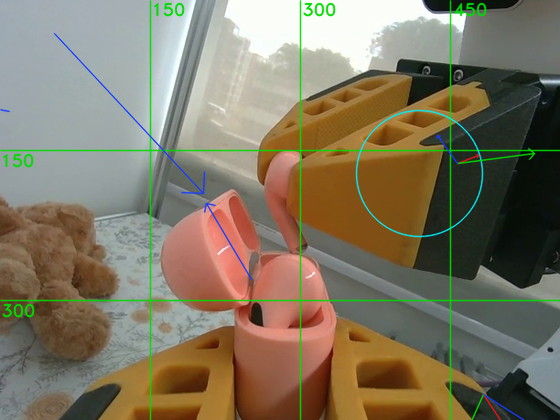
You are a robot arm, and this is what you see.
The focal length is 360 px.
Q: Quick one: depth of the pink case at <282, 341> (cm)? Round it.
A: around 7cm
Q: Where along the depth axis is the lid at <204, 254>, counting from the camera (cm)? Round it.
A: around 7cm
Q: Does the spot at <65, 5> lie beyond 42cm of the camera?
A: yes
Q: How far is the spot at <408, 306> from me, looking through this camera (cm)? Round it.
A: around 77cm
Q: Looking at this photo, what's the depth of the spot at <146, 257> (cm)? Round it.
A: around 67cm
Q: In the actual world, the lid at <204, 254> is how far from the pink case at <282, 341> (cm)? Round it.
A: around 2cm
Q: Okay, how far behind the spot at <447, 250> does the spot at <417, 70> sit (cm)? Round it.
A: around 5cm
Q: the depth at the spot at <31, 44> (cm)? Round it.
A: around 56cm
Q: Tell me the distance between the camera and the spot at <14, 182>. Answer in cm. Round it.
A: around 62cm
